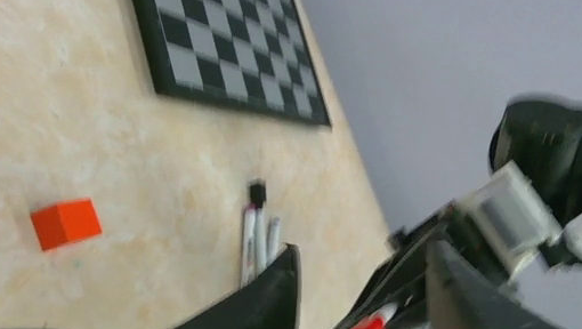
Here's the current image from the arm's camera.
The spot at pixel 74,187 is how far from the camera? No need to be exact. Tell me briefly. The spot at pixel 74,187 sits about 14 inches away.
Which lies at a shorter distance from the camera: the spot at pixel 469,208 or the spot at pixel 211,41? Tell me briefly. The spot at pixel 469,208 is nearer the lens.
Camera-to-spot at pixel 371,255 range? No need to be exact. Tell me briefly. Approximately 29 inches.
The spot at pixel 97,53 and the spot at pixel 422,17: how much farther off is the second one? No need to be exact. Tell me briefly. My estimate is 15 inches.
Next, the distance between the spot at pixel 371,255 and the spot at pixel 211,41. No need to be exact. Tell me briefly. Looks like 15 inches.
What's the camera depth reading for the spot at pixel 503,211? No need to be exact. Tell me briefly. Its depth is about 11 inches.
